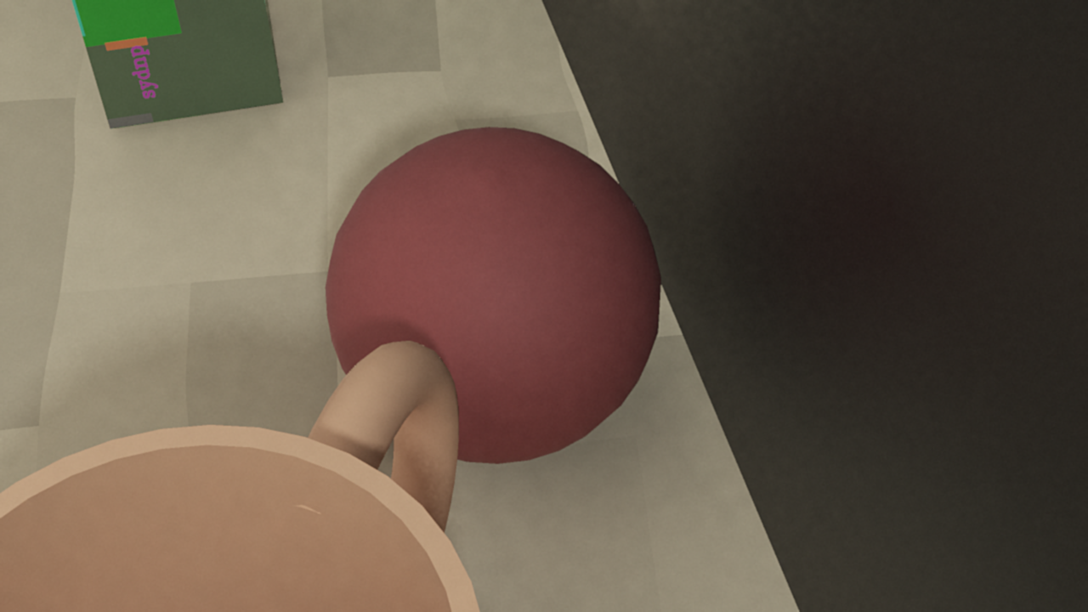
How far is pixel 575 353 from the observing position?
252mm

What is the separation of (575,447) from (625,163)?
0.211 feet

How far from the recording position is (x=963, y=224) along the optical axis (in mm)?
172

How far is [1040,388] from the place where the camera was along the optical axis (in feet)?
0.533

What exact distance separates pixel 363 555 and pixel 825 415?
71 millimetres

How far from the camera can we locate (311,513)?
0.665ft

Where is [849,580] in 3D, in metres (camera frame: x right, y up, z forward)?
(0.045, -0.040, 0.237)

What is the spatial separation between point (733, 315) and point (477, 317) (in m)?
0.047

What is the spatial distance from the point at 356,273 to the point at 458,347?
0.072 ft

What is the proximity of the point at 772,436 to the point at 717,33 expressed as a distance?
0.065m

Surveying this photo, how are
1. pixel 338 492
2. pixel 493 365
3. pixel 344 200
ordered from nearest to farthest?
pixel 338 492, pixel 493 365, pixel 344 200

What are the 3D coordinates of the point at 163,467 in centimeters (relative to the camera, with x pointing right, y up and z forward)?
(-4.6, -2.0, 19.8)

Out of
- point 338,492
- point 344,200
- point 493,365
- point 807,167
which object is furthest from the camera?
point 344,200

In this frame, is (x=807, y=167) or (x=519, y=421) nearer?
(x=807, y=167)

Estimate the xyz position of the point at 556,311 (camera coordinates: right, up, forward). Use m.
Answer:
(0.002, -0.001, 0.249)

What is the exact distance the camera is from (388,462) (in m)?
0.288

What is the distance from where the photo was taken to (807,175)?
0.714 feet

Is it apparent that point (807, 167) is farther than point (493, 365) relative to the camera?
No

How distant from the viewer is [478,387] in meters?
0.251

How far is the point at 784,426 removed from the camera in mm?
253

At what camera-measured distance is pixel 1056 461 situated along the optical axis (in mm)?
162

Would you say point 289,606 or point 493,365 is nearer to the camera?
point 289,606

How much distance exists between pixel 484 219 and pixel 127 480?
0.245ft
